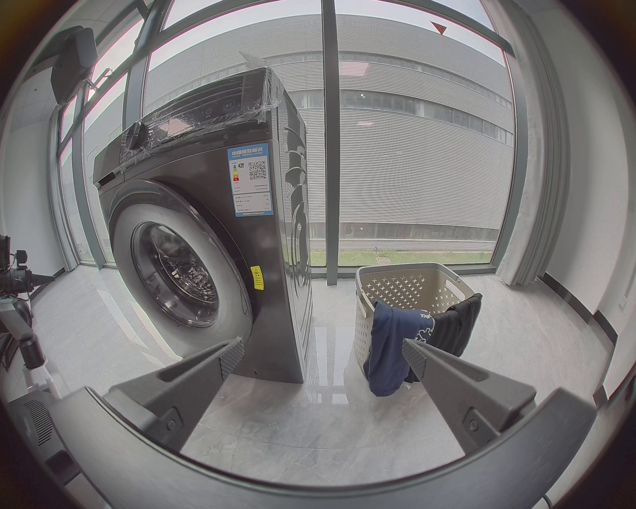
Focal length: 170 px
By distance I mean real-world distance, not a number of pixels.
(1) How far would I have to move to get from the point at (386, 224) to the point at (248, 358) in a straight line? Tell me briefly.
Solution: approx 103.8 centimeters
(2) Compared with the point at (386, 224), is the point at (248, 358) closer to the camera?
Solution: Yes.
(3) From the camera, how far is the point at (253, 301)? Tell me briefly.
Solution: 34.7 centimeters from the camera.
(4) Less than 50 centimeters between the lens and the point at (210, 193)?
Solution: Yes.
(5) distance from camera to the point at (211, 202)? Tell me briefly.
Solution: 25.8 centimeters.
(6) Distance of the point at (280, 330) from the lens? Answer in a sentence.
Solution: I'd estimate 38.6 centimeters.
